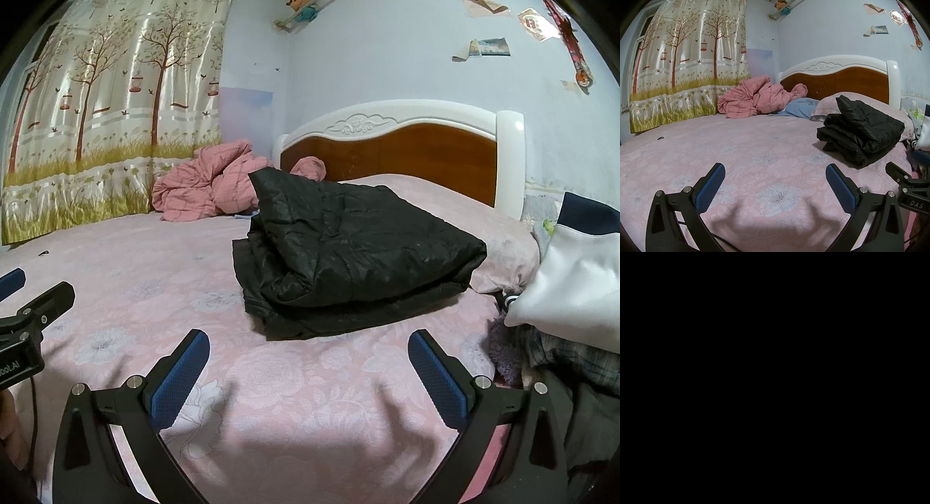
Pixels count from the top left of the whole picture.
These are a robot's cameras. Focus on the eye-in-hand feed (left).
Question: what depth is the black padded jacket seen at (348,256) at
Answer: Approximately 20.4 centimetres.

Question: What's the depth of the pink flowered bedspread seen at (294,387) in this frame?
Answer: Approximately 15.9 centimetres.

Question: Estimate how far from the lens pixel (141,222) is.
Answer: Approximately 88.0 centimetres.

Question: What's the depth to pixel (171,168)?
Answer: Approximately 113.7 centimetres.

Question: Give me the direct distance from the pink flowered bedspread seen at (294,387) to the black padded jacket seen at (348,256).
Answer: Approximately 11.7 centimetres.

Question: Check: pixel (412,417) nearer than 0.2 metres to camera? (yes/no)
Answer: Yes.

